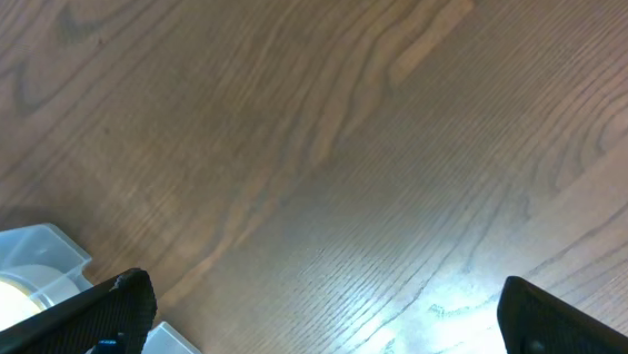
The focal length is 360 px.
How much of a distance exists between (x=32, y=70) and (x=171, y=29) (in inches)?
6.04

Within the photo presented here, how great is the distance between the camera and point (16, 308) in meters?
0.32

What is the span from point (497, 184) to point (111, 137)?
382 mm

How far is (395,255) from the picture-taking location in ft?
1.16

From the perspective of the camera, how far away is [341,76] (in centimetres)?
33.4

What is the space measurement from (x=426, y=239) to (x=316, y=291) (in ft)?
0.40

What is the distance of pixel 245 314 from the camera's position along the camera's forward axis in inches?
15.00

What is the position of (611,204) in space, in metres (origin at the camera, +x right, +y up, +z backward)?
(0.276, -0.025, -0.326)

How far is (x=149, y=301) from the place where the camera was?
0.318ft

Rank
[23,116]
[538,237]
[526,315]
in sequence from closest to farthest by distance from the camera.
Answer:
1. [526,315]
2. [538,237]
3. [23,116]

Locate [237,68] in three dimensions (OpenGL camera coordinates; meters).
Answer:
(-0.073, 0.103, -0.344)

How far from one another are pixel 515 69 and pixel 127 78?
1.206ft

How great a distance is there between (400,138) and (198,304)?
10.63 inches

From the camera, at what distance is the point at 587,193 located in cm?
32.7

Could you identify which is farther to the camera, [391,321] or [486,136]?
[391,321]

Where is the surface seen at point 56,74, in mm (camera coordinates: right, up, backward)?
(-260, 104, -364)

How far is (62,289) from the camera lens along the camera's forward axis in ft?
1.15

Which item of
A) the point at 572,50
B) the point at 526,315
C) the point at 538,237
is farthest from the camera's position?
the point at 538,237

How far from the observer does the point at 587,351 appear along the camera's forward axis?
64mm

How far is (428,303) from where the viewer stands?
1.175 feet

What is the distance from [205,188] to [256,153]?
0.211 feet

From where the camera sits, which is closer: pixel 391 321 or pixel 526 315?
pixel 526 315
